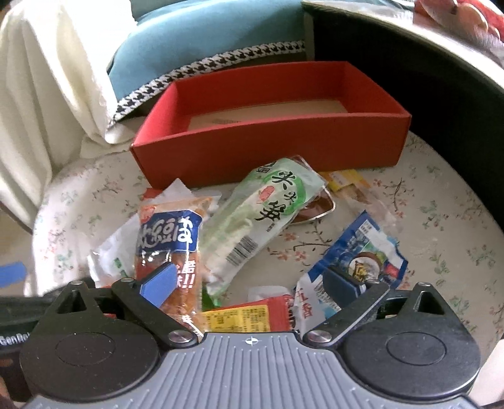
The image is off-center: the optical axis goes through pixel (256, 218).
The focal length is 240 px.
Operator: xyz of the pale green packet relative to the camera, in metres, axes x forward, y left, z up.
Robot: 0.187, -0.010, 0.008
